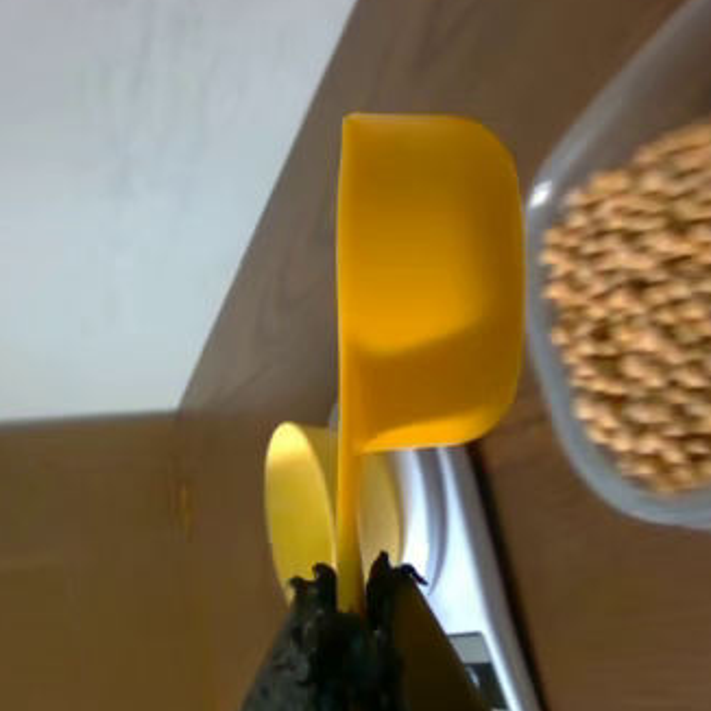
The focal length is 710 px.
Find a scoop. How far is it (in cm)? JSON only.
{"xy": [426, 177], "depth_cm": 10.6}
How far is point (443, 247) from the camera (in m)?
0.10
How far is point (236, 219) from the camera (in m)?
0.72
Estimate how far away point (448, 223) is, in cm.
10.5
